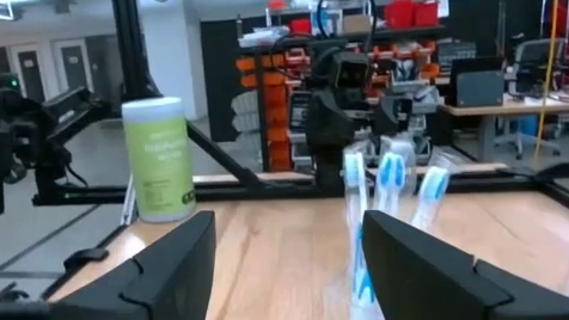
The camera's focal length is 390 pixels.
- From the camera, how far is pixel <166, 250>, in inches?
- The depth is 3.0in.
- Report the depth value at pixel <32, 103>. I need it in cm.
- It's roughly 71.4cm from the lens.
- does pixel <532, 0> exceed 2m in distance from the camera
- Yep.
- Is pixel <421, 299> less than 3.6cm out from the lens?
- Nope.
